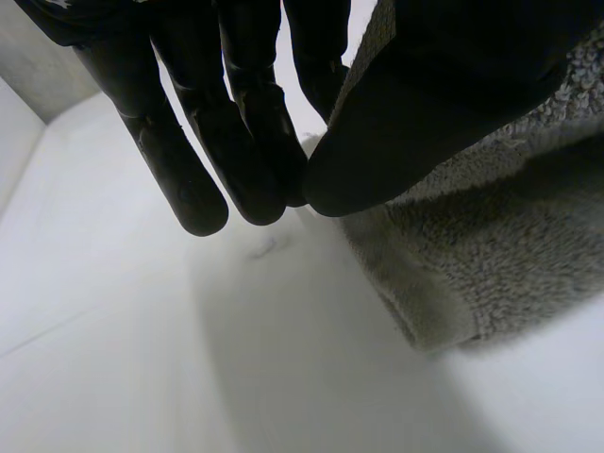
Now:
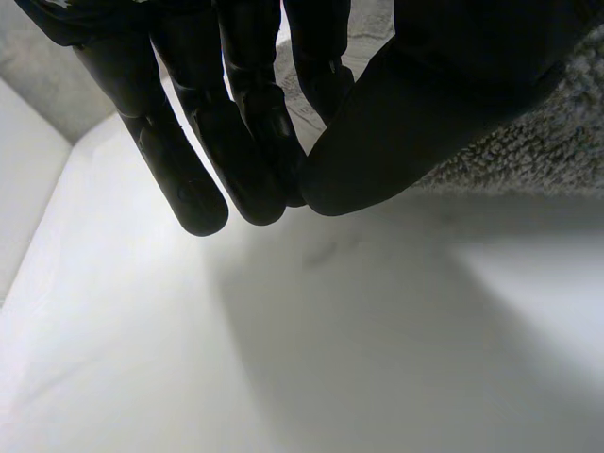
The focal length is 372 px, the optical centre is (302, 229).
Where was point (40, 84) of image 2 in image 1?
[16, 61]
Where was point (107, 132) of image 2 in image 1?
[85, 115]
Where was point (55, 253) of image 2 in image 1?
[32, 231]
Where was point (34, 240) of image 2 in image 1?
[9, 216]
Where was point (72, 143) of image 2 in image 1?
[46, 124]
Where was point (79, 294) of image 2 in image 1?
[58, 270]
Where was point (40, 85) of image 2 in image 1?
[16, 62]
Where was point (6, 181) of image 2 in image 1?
out of view
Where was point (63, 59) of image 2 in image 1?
[43, 39]
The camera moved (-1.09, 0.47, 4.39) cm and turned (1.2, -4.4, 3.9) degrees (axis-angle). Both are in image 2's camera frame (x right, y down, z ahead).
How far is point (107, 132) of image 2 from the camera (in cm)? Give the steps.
Match in image 1: (85, 115)
Lens distortion: small
Corrected for the turn = (85, 115) rotated by (-1.2, 4.4, -3.9) degrees = (116, 141)
Shift in x = 116 − 107 = 9 px, too small to triangulate
Depth by eye ≈ 54.3 cm
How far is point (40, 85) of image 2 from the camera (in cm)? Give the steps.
Match in image 1: (16, 62)
Lens distortion: small
Corrected for the turn = (16, 62) rotated by (-1.2, 4.4, -3.9) degrees = (52, 98)
Shift in y = 98 − 85 = 13 px
Pixels from centre = 98 − 229 = -131 px
Depth = (focal length × move down − pixels from centre × move ahead) / shift = (372 × 0.47 − (-131) × 4.39) / 13 = (174.84 − (-575.09)) / 13 = 749.93 / 13 = 57.7 cm
